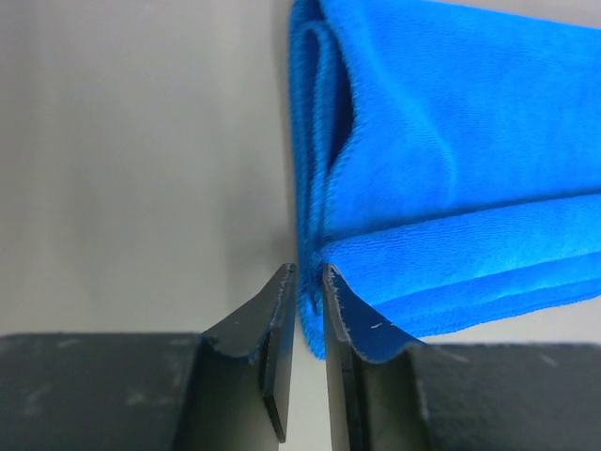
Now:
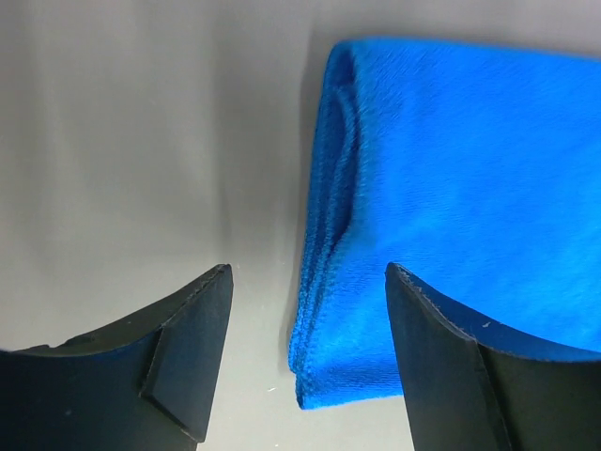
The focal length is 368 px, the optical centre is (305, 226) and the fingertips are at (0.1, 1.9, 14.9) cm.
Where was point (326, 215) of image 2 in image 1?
[313, 135]
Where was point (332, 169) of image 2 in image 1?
[312, 86]
